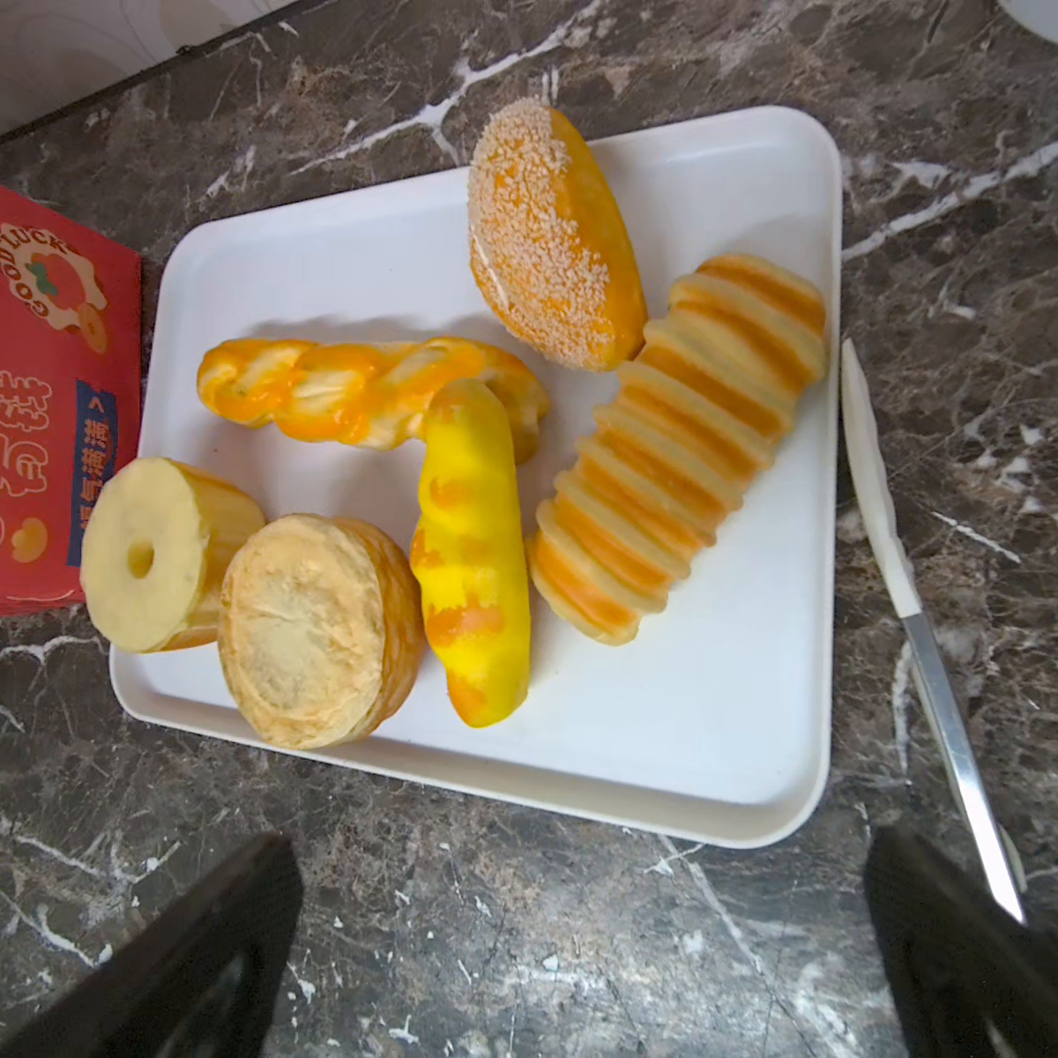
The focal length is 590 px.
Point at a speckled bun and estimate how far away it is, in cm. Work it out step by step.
Location: (549, 239)
Opposite edges: (472, 273), (619, 211)
Apparent size = √((619 - 472)² + (273 - 211)²) = 160 px
Real size ≈ 6.4 cm
Distance = focal length · real size / apparent size = 590 · 6.4 / 160 = 23.6 cm
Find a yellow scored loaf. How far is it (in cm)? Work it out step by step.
Location: (470, 558)
Opposite edges: (447, 384), (487, 726)
Apparent size = √((487 - 447)² + (726 - 384)²) = 344 px
Real size ≈ 12.4 cm
Distance = focal length · real size / apparent size = 590 · 12.4 / 344 = 21.3 cm
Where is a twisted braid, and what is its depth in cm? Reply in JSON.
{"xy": [368, 389], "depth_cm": 27.3}
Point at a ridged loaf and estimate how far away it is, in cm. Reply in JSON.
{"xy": [681, 439], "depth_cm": 20.9}
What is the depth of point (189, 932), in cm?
7.2
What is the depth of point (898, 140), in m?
0.23
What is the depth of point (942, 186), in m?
0.23
